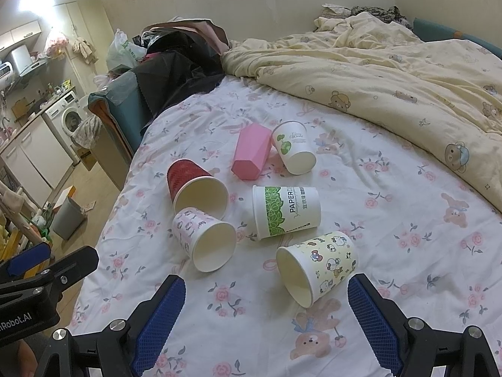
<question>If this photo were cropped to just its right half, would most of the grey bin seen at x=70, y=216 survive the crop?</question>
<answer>No</answer>
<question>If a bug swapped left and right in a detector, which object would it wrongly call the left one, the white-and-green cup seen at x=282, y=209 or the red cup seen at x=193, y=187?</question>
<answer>The white-and-green cup</answer>
